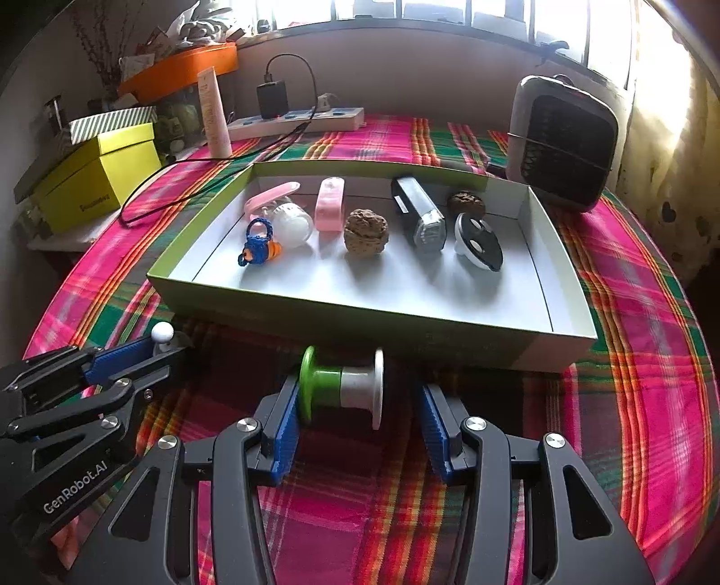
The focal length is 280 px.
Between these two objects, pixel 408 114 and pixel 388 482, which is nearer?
pixel 388 482

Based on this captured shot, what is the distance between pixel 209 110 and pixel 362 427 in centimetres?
41.2

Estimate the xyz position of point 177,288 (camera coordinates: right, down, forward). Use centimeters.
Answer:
(-9.5, -0.7, 12.5)

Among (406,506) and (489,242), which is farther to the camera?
(489,242)

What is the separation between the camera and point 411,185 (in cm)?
18.5

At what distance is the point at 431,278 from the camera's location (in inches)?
6.49

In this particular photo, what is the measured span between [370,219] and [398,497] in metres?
0.144

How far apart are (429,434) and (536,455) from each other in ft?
0.125

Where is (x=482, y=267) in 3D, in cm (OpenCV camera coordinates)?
(7.6, -2.1, 15.6)

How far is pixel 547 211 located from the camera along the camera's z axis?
8.68 inches

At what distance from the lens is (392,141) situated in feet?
1.086

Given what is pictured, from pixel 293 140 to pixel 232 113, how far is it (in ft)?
1.145

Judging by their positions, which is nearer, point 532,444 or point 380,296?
point 532,444

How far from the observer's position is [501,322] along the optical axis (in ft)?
0.468

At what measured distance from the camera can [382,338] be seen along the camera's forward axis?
120mm

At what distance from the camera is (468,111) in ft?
1.443

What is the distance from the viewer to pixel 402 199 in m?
0.185

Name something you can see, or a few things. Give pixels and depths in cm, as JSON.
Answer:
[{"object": "tube", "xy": [216, 117], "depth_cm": 28.3}, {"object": "green-walled box", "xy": [360, 333], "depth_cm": 12.0}, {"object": "white cap", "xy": [293, 223], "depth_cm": 17.1}, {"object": "black light", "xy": [421, 216], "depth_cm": 16.3}, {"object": "black-and-white disc", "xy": [478, 240], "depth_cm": 15.9}, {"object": "small heater", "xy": [563, 144], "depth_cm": 17.4}]
